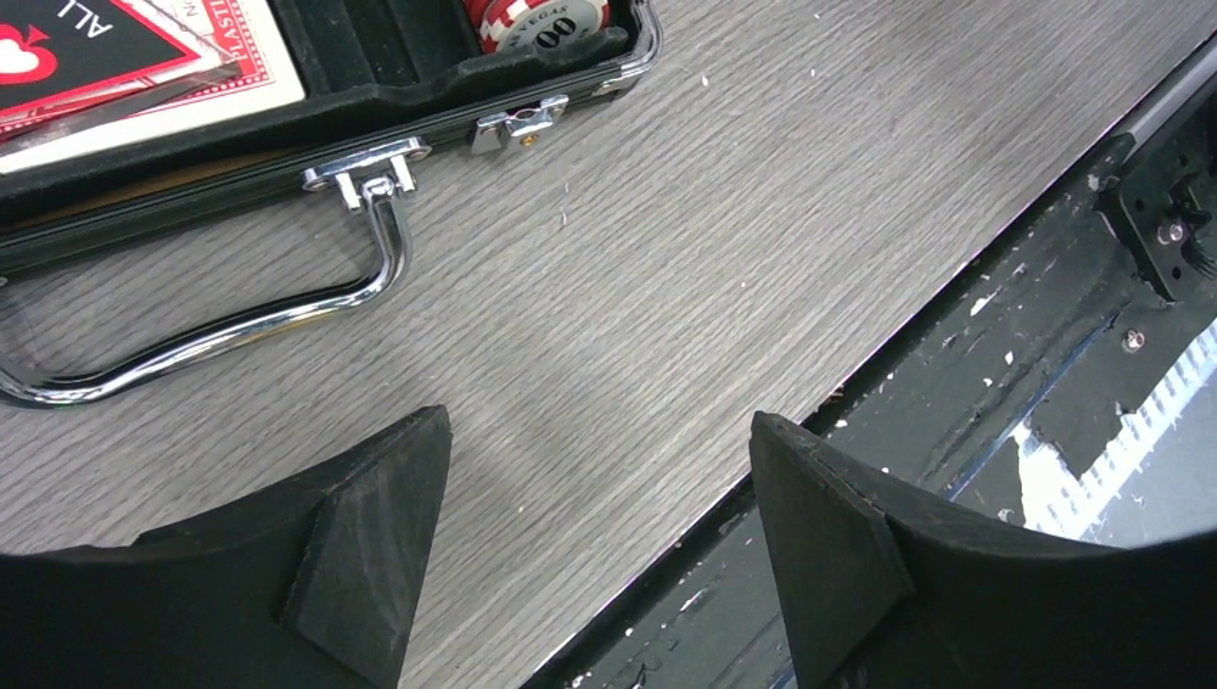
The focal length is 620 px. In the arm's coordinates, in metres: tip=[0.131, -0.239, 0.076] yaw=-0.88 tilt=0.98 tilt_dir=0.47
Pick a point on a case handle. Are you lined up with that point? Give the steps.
Case handle: at (32, 388)
Going straight down, the gripper lands at: (538, 413)
Gap right in the image ≈ -0.134 m
Gap up in the image ≈ 0.009 m
Image right, in the arm's axes = (cos(yaw), sin(yaw)) = (cos(-0.88), sin(-0.88)) = (0.637, -0.771)
Image up, in the arm's axes = (-sin(yaw), cos(yaw)) = (0.771, 0.637)
Move = gap right * image right + gap up * image up = -0.134 * (0.637, -0.771) + 0.009 * (0.771, 0.637) = (-0.078, 0.109) m
Target = tip + move = (0.131, -0.239) + (-0.078, 0.109) = (0.053, -0.130) m
Length of the move = sqrt((-0.078)^2 + 0.109^2) = 0.134 m
Lined up (within 0.02 m)? 0.134 >= 0.02, so no
